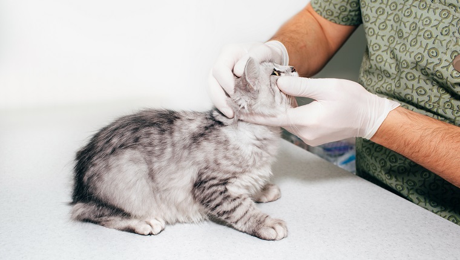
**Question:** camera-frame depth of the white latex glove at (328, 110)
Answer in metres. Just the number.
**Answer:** 0.695

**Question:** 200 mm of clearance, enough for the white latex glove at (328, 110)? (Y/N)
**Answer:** Y.

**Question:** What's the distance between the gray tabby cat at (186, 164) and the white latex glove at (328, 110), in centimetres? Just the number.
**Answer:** 20.9

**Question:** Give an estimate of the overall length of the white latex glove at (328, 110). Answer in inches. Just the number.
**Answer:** 8.4

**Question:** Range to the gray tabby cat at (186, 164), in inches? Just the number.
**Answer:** 26.7

